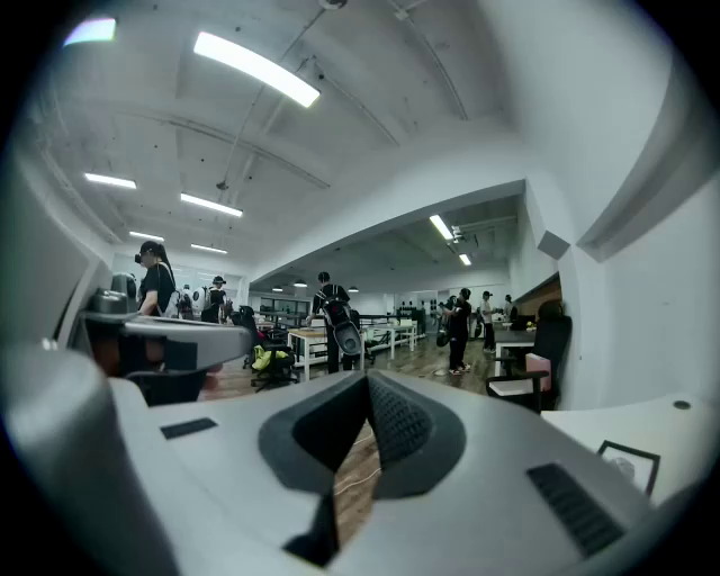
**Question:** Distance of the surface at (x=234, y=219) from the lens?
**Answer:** The surface at (x=234, y=219) sits about 4164 mm away.

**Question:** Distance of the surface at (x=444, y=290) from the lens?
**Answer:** The surface at (x=444, y=290) sits about 5033 mm away.

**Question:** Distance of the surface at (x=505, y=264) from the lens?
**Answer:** The surface at (x=505, y=264) sits about 4148 mm away.

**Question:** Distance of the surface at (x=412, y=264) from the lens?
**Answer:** The surface at (x=412, y=264) sits about 5493 mm away.

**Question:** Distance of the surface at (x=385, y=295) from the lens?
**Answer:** The surface at (x=385, y=295) sits about 5551 mm away.

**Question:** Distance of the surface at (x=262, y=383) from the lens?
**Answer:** The surface at (x=262, y=383) sits about 1995 mm away.

